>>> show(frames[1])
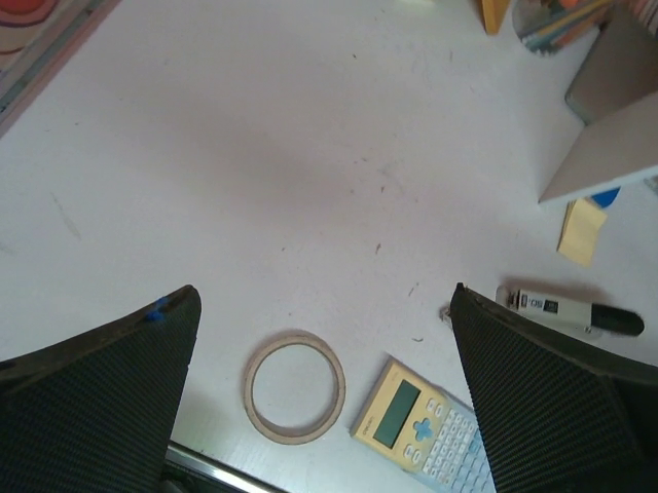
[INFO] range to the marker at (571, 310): 16.5 inches.
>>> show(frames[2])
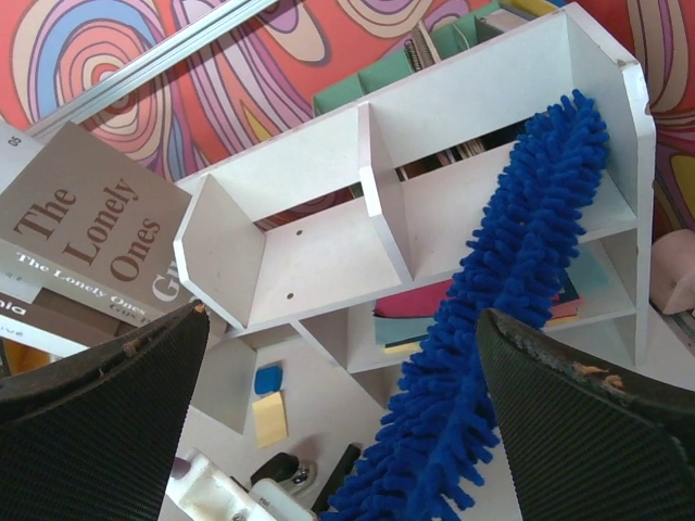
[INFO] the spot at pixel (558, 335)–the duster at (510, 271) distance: 12.2 inches.
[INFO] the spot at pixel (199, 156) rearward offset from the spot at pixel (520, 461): 26.0 inches.
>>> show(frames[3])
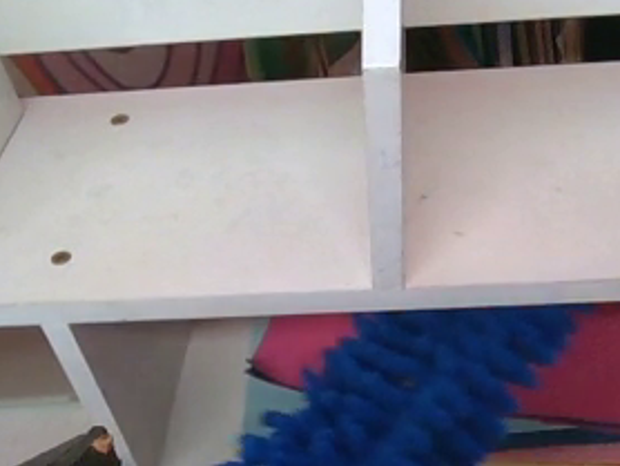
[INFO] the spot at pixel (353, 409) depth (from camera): 13.0 inches.
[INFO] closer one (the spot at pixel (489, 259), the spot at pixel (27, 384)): The spot at pixel (489, 259).
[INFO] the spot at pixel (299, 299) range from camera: 12.8 inches.
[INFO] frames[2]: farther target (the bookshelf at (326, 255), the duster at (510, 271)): The bookshelf.
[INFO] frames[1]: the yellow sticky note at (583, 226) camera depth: 19.4 inches.
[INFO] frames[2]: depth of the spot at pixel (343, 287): 16.8 inches.
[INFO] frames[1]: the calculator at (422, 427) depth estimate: 14.8 inches.
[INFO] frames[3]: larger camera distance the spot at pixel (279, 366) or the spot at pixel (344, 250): The spot at pixel (279, 366).
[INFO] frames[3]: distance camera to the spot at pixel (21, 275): 13.9 inches.
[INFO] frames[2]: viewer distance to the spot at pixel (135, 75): 24.4 inches.
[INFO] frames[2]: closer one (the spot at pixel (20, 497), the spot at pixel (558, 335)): The spot at pixel (20, 497).
